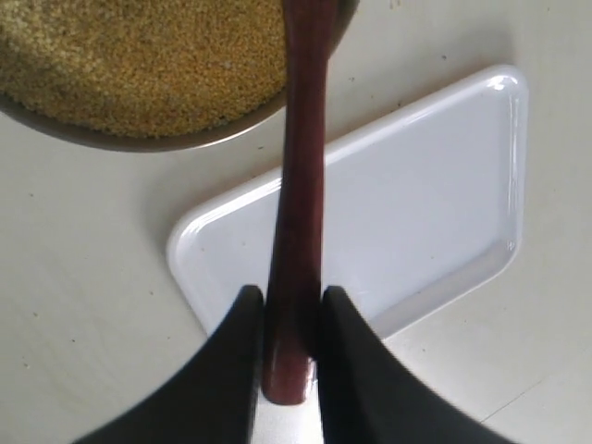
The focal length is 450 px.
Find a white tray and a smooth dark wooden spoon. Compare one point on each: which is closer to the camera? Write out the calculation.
White tray: at (424, 201), depth ≈ 33.6 cm
Smooth dark wooden spoon: at (294, 275), depth ≈ 10.7 cm
Depths: 10.7 < 33.6
Answer: smooth dark wooden spoon
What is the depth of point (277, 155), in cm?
26.8
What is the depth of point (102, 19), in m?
0.153
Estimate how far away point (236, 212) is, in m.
0.275
